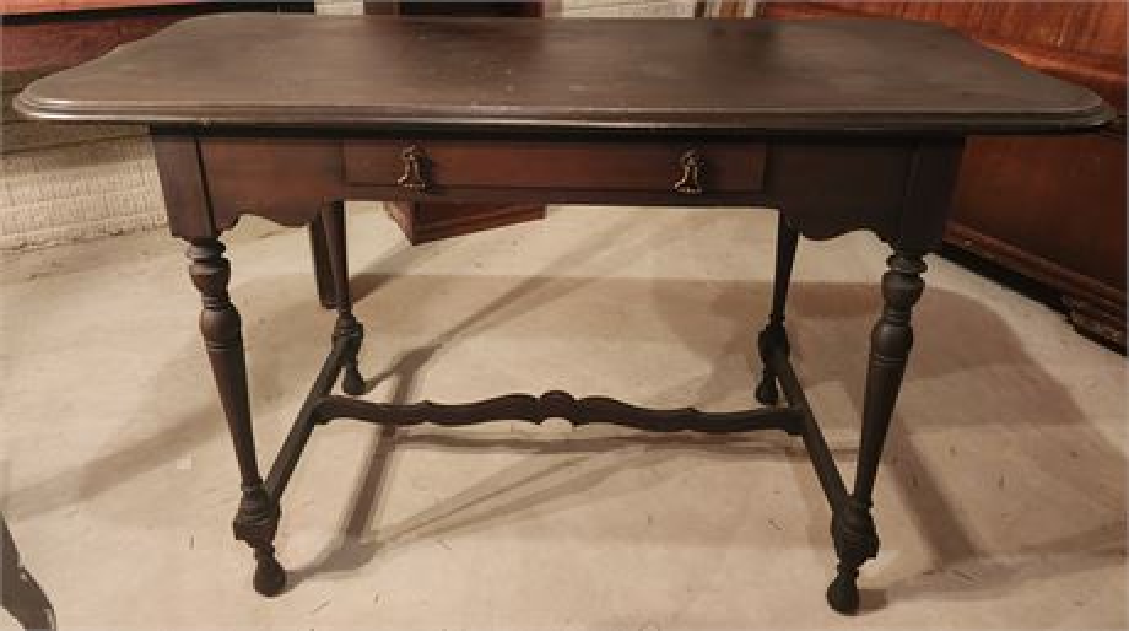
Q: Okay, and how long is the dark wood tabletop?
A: about 4 ft
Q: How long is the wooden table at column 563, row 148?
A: about 4 ft
